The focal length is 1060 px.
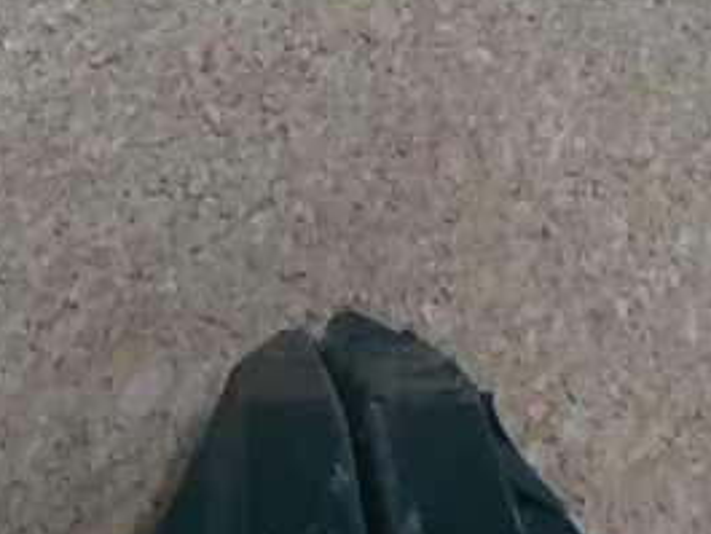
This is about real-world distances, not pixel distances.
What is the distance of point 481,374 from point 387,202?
0.073 ft

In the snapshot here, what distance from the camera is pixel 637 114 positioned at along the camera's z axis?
133mm

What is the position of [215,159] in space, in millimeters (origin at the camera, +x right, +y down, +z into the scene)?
(-16, -12, 117)

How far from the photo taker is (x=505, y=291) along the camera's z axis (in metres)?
0.115

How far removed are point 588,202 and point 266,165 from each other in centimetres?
3.7

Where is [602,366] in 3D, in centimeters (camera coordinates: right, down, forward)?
(2.5, 1.0, 11.3)

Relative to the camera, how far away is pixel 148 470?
3.81 inches

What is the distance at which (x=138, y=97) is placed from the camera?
120 millimetres

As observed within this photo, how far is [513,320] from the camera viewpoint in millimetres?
114

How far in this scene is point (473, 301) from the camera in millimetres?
114

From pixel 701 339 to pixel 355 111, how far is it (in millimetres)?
46

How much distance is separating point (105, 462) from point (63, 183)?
0.106 ft

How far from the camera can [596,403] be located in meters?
0.110

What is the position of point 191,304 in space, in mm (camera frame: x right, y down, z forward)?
(-17, 4, 107)

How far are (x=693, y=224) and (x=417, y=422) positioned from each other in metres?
0.061

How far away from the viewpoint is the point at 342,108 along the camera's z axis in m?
0.125

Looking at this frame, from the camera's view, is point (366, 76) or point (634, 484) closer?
point (634, 484)

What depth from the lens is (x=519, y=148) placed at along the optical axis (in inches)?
4.98

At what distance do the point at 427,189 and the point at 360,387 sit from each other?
42 mm
